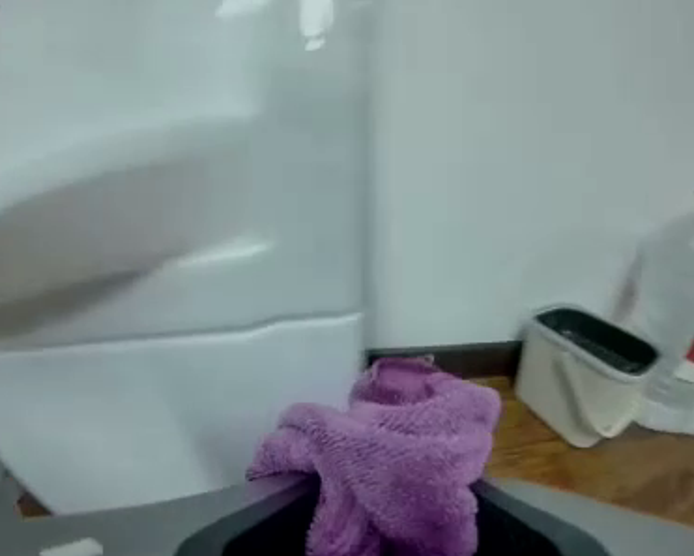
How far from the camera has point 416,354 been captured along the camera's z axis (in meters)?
0.57

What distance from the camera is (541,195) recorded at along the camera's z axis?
1.486 feet

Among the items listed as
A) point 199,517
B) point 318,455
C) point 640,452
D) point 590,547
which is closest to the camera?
point 590,547

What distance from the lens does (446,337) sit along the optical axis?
559mm

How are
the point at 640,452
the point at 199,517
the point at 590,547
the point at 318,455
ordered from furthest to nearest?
the point at 640,452 → the point at 318,455 → the point at 199,517 → the point at 590,547

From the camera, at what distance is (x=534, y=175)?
1.459ft

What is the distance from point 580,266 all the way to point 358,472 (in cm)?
65.0

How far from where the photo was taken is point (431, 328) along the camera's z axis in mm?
553

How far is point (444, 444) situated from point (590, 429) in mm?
515

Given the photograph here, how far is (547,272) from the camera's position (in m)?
0.50

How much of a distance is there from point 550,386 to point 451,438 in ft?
1.73

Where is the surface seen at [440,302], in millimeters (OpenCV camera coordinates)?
(184, 45, 535)

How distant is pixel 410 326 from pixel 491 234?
239 millimetres

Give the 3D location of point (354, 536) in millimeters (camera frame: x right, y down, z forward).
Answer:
(-1, 79, 65)

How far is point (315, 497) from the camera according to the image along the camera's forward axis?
0.08 metres

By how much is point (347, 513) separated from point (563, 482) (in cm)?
48.1

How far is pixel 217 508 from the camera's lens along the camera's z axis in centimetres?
6.3

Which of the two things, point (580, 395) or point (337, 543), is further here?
point (580, 395)

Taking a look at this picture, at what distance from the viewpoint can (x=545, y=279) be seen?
50.6 centimetres

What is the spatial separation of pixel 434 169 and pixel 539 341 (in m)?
0.38

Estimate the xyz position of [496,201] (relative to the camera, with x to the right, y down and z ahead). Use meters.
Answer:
(0.264, -0.149, 0.469)

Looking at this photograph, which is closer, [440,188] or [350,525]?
[350,525]

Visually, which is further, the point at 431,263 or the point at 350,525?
the point at 431,263
